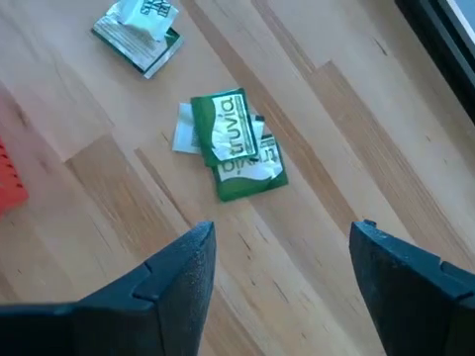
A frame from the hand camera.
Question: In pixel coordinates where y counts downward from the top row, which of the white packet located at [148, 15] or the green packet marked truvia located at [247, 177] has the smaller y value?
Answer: The white packet

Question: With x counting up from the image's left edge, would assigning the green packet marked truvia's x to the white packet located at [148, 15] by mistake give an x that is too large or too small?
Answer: Too large

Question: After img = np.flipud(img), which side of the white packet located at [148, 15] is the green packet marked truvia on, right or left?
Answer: Right

